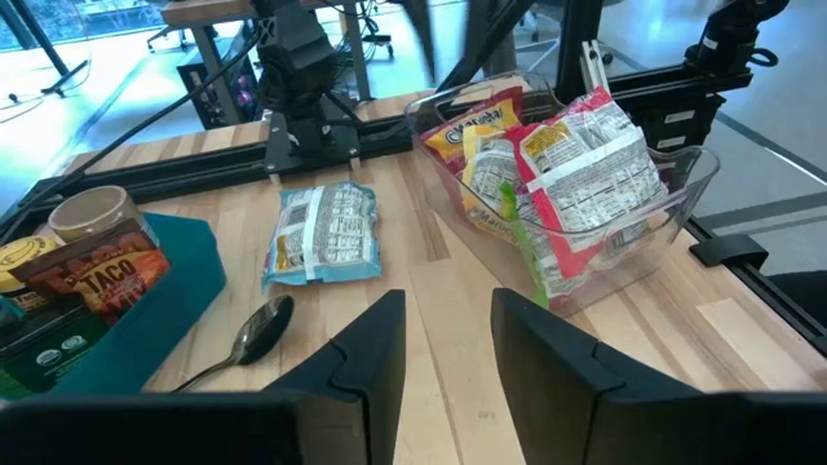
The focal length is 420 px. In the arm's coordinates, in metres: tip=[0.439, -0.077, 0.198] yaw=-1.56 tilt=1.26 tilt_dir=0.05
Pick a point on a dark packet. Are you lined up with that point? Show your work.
Dark packet: at (100, 274)
Spot straight below the gripper: below the picture
Offset right in the picture: about -0.271 m
Offset up in the picture: about 0.160 m
Picture right, in the arm's axes = (cos(yaw), sin(yaw)) = (cos(-1.56), sin(-1.56)) = (0.011, -1.000)
Picture up, in the arm's axes = (-sin(yaw), cos(yaw)) = (1.000, 0.011)
Move = offset right * picture right + offset up * picture up = -0.271 * (0.011, -1.000) + 0.160 * (1.000, 0.011) = (0.157, 0.273) m
New position = tip + move = (0.439, -0.077) + (0.157, 0.273) = (0.596, 0.196) m
Length of the move = sqrt(0.157^2 + 0.273^2) = 0.315 m
Lined up (within 0.02 m)? 0.315 >= 0.02, so no
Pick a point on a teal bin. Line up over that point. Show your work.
Teal bin: at (181, 279)
Spot straight below the gripper: below the picture
Offset right in the picture: about -0.233 m
Offset up in the picture: about 0.185 m
Picture right, in the arm's axes = (cos(yaw), sin(yaw)) = (cos(-1.56), sin(-1.56)) = (0.011, -1.000)
Picture up, in the arm's axes = (-sin(yaw), cos(yaw)) = (1.000, 0.011)
Move = offset right * picture right + offset up * picture up = -0.233 * (0.011, -1.000) + 0.185 * (1.000, 0.011) = (0.182, 0.235) m
New position = tip + move = (0.439, -0.077) + (0.182, 0.235) = (0.621, 0.158) m
Length of the move = sqrt(0.182^2 + 0.235^2) = 0.297 m
Already lined up (within 0.02 m)? 0.297 >= 0.02, so no
